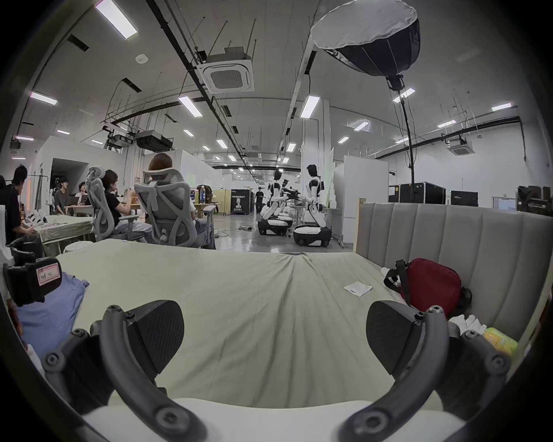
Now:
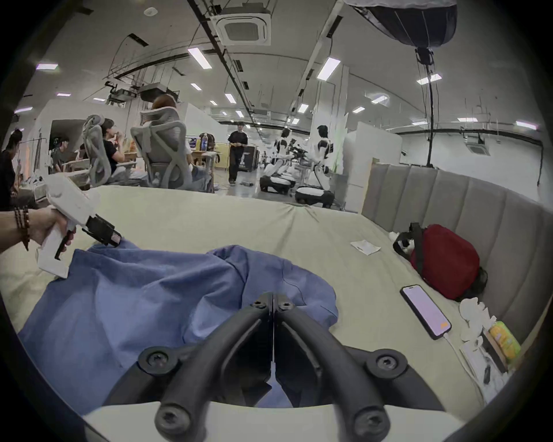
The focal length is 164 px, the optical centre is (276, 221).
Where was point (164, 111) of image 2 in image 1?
[167, 172]
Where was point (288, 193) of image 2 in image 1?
[287, 234]
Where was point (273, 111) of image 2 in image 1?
[263, 152]
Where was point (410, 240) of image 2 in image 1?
[397, 276]
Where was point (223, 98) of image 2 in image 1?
[215, 144]
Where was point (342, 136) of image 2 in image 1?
[330, 171]
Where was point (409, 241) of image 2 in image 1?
[397, 276]
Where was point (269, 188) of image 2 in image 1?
[267, 231]
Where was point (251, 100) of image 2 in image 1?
[242, 143]
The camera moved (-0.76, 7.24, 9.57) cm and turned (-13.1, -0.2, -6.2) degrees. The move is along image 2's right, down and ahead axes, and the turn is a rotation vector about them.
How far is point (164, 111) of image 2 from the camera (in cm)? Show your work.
Match in image 1: (167, 172)
Lens distortion: too large to triangulate
Depth ≈ 71.9 cm
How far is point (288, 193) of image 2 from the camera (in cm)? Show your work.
Match in image 1: (287, 234)
Lens distortion: small
Without the rotation = (287, 234) rotated by (13.1, 0.2, 6.2) degrees = (288, 198)
Shift in y = 198 - 193 = 5 px, too small to triangulate
Depth ≈ 373.3 cm
